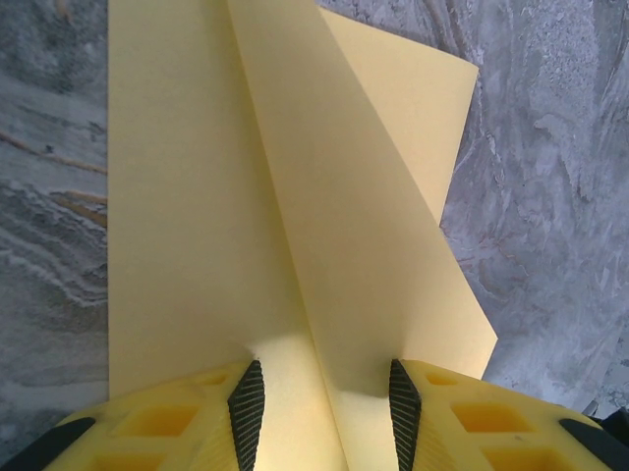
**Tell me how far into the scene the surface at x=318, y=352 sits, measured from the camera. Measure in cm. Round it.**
10cm from the camera.

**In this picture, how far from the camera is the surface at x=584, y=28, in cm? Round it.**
16cm from the camera.

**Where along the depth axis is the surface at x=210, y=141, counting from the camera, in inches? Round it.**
Roughly 3in from the viewpoint.

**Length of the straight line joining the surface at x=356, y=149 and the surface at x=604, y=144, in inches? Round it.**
Around 9in.

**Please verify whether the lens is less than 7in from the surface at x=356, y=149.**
Yep

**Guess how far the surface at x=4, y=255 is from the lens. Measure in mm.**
It's 55mm away.

